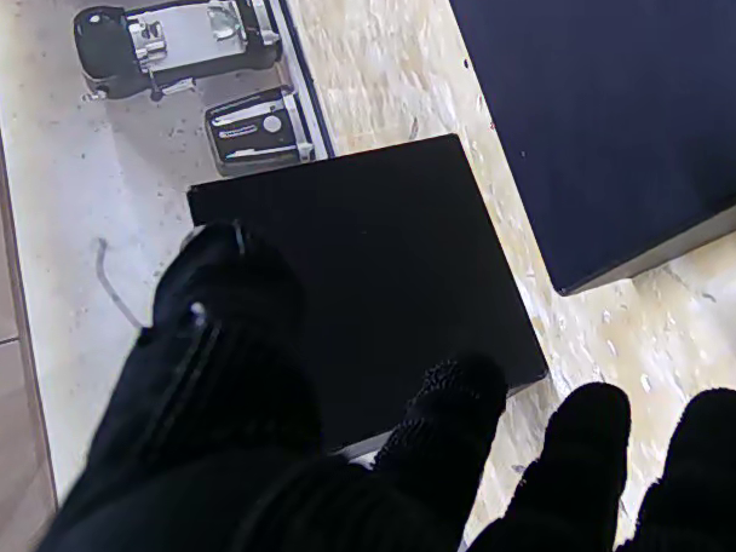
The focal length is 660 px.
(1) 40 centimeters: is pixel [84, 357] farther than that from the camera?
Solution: Yes
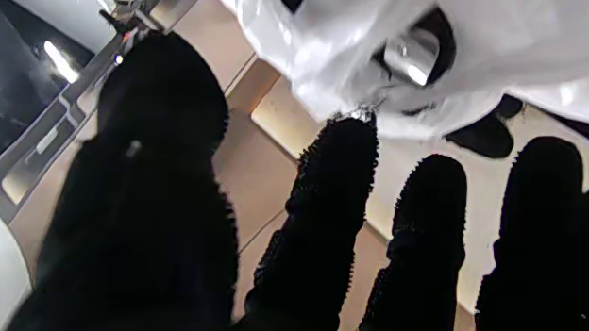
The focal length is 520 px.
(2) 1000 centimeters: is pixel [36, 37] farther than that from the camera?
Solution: No
